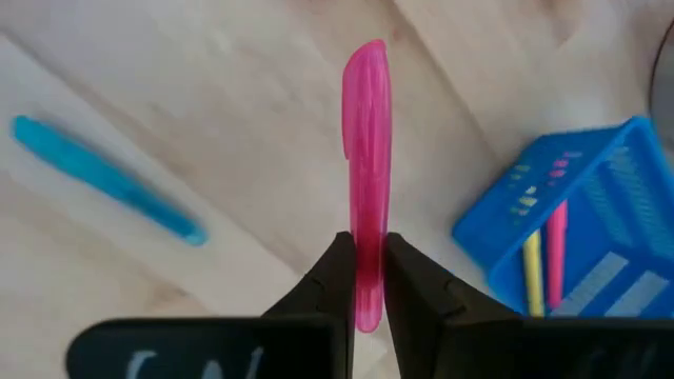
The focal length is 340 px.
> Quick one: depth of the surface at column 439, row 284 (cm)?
Approximately 7 cm
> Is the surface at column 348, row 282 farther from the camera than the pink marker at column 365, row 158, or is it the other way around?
The pink marker at column 365, row 158
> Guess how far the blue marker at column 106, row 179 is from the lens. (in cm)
Approximately 15 cm
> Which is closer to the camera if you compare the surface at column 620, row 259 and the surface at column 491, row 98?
The surface at column 491, row 98
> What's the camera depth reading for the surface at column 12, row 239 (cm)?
Approximately 15 cm
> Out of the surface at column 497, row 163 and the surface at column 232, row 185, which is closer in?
The surface at column 232, row 185
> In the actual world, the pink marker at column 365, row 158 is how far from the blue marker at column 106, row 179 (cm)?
Approximately 12 cm
